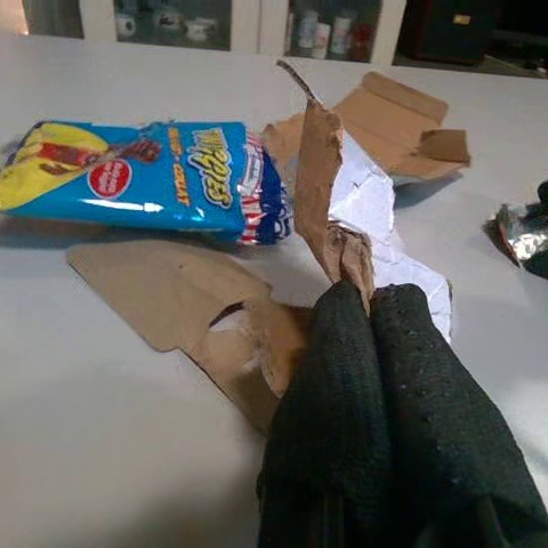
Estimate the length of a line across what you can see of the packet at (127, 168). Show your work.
Physical size ≈ 13.4 cm
Endpoints: (12, 154), (285, 188)
Size in the image = √((285 − 12)² + (188 − 154)²) = 275 px
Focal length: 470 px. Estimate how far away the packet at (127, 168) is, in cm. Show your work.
Depth = focal length × physical size / size in the image = 470 × 13.4 / 275 = 22.9 cm
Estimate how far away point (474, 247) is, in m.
0.29
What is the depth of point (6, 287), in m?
0.20
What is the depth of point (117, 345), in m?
0.18
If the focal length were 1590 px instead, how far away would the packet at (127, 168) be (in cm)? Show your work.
Depth = focal length × physical size / size in the image = 1590 × 13.4 / 275 = 77.5 cm
